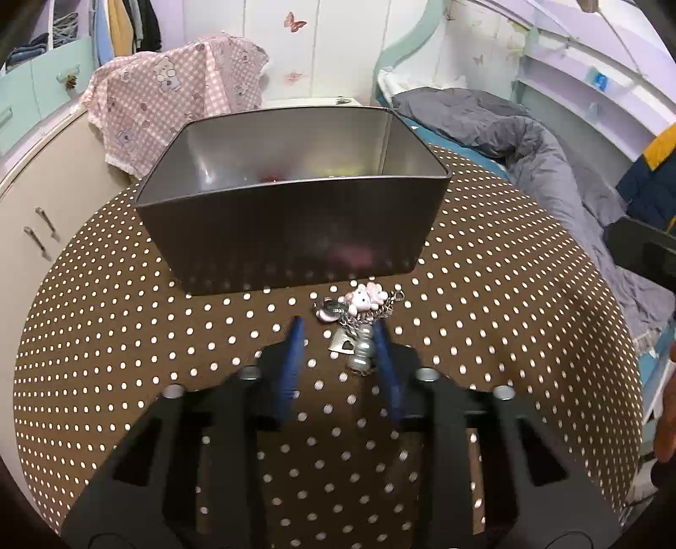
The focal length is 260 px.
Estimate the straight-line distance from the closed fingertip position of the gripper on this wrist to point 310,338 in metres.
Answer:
0.015

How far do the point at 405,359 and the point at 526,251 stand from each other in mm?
170

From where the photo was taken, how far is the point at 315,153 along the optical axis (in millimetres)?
178

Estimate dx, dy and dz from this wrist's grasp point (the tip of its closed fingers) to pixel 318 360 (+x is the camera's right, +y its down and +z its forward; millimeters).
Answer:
(-10, 13, -12)

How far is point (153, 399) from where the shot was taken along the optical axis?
0.092 meters

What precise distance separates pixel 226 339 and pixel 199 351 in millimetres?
16

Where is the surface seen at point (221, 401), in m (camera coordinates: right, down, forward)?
(-0.035, 0.041, 0.063)

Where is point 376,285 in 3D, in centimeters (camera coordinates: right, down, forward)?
(2.0, 1.3, 14.4)

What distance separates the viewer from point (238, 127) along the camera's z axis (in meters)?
0.148

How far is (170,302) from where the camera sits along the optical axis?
12.9 cm

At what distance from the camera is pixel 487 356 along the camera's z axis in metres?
0.123

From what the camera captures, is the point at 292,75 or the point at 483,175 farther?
the point at 292,75

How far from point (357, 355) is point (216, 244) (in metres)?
0.084

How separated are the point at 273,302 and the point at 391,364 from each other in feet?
0.249

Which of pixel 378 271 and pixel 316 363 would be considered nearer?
pixel 316 363

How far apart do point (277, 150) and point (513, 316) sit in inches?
7.76

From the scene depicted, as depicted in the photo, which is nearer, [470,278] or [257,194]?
[257,194]

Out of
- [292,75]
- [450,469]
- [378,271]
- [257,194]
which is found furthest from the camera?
[292,75]

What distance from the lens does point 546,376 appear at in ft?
0.369

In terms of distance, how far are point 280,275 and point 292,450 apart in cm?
8.7

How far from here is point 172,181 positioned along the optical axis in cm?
11.4

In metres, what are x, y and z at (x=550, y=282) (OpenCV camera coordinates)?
(0.173, 0.018, 0.163)

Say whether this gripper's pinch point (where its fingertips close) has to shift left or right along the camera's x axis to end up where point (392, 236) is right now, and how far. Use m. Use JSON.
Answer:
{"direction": "right", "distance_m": 0.026}

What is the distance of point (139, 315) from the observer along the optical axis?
0.120 metres

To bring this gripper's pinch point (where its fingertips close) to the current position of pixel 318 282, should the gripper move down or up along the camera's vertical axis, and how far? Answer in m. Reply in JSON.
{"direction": "up", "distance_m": 0.023}

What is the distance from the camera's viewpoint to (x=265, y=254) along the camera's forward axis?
119mm

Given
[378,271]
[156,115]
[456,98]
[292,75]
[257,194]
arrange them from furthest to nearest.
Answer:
[292,75]
[456,98]
[156,115]
[378,271]
[257,194]
